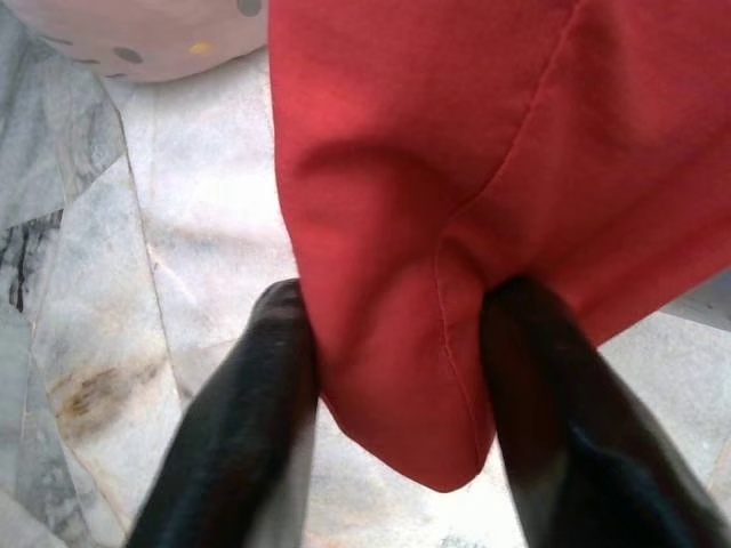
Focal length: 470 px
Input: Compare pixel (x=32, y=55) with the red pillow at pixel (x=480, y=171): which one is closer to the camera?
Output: red pillow at pixel (x=480, y=171)
